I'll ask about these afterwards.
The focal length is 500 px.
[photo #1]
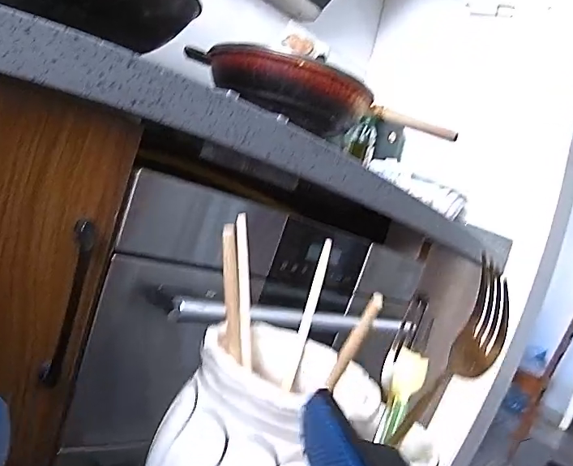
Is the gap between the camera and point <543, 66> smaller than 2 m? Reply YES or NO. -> YES.
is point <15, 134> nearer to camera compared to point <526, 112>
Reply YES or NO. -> YES.
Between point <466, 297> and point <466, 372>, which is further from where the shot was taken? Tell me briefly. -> My answer is point <466, 297>.
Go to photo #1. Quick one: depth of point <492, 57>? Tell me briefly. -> Around 1.252 m.
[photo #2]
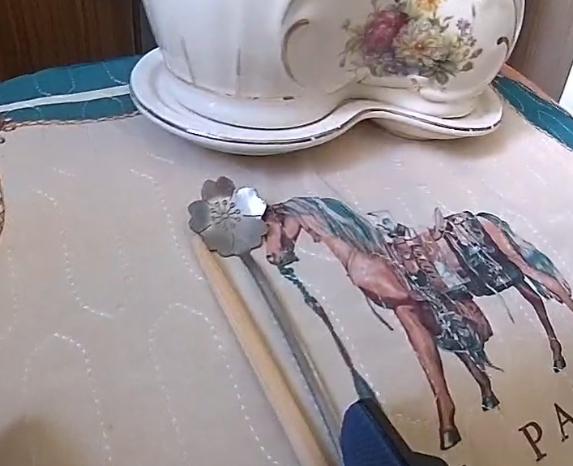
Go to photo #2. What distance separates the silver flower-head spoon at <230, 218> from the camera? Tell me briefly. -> About 0.174 m.
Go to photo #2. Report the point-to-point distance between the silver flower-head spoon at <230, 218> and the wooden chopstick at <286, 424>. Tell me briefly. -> Straight line: 0.076 m.
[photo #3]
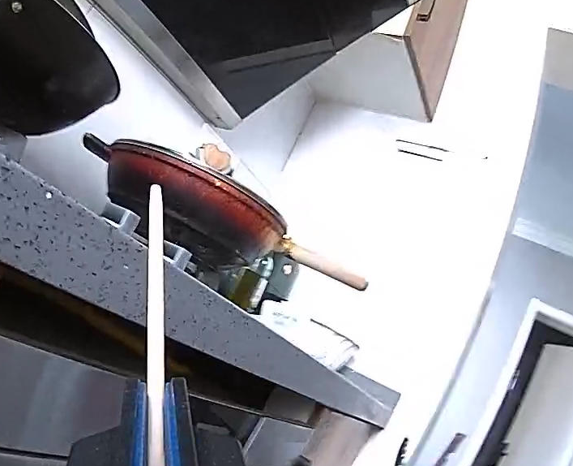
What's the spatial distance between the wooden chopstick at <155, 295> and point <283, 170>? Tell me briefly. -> roughly 1.364 m
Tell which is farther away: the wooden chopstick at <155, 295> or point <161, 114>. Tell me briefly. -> Point <161, 114> is farther.
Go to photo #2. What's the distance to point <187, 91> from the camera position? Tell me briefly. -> The depth is 0.187 m.
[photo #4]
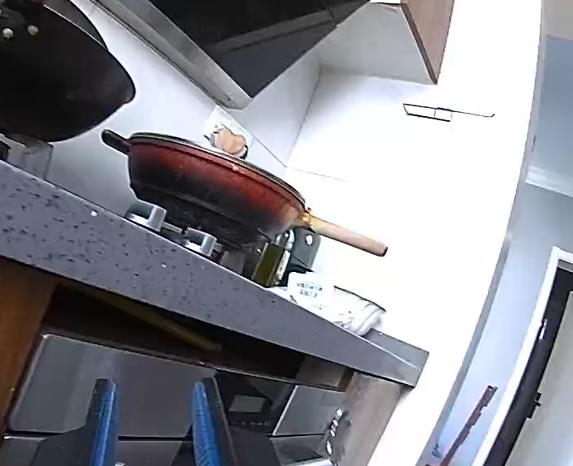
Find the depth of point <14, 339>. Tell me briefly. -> Looks like 0.260 m.
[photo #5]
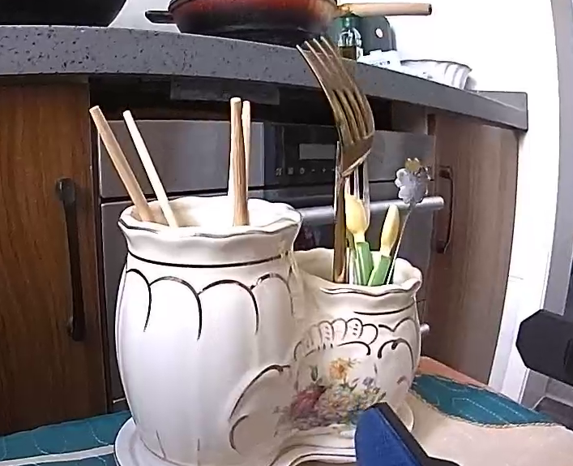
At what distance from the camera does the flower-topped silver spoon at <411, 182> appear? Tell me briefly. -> The flower-topped silver spoon at <411, 182> sits about 0.308 m away.
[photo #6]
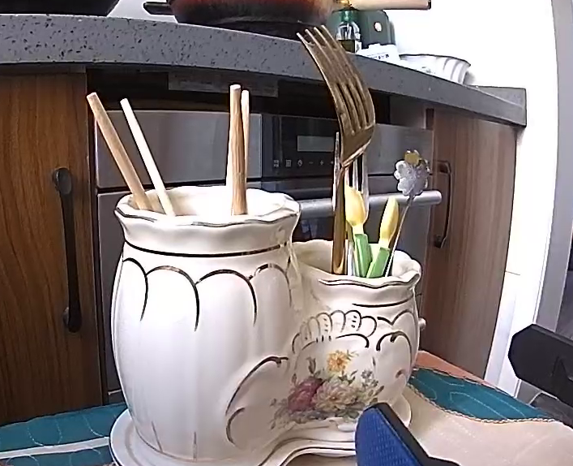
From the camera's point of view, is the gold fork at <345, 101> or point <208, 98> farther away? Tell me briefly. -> Point <208, 98>, by depth.
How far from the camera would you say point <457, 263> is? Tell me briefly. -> Roughly 0.972 m from the viewpoint.
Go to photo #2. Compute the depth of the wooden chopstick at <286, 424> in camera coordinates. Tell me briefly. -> Close to 0.126 m.
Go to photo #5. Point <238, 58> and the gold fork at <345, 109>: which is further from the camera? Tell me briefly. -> Point <238, 58>, it's more distant.
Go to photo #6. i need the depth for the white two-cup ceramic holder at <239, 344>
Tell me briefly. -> The white two-cup ceramic holder at <239, 344> sits about 0.202 m away.
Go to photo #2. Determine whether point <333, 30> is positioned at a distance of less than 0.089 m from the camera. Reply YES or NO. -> NO.
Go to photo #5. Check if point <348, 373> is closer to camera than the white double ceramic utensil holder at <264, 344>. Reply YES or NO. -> NO.
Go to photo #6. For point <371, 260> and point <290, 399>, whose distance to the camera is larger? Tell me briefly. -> Point <371, 260>, I'd say.
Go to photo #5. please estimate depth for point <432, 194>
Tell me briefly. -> Looks like 0.846 m.
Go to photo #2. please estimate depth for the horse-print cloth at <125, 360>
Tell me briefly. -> About 0.131 m from the camera.
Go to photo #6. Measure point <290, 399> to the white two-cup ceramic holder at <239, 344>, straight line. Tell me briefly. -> 0.050 m or so.
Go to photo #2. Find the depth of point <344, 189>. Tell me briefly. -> Estimated at 0.202 m.
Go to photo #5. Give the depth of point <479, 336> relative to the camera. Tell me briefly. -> Close to 1.121 m.
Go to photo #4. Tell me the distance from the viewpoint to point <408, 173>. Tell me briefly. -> I'd estimate 1.325 m.
